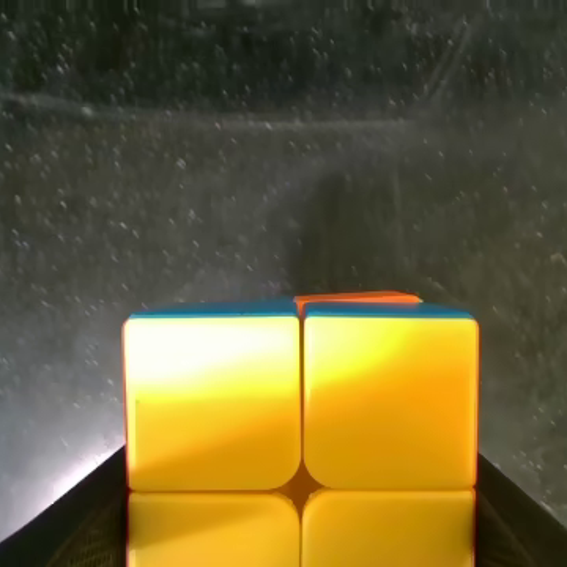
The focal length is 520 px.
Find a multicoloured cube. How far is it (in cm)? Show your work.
Position in the image: (300, 396)
Endpoints: (126, 429), (476, 429)
Span in the image = 476 - 126 = 350 px
True span ≈ 5.1 cm
Distance from the camera = focal length × true span / span in the image = 520 × 5.1 / 350 = 7.6 cm
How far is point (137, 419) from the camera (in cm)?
7.5
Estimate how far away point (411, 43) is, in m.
0.197
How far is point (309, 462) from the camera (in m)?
0.075
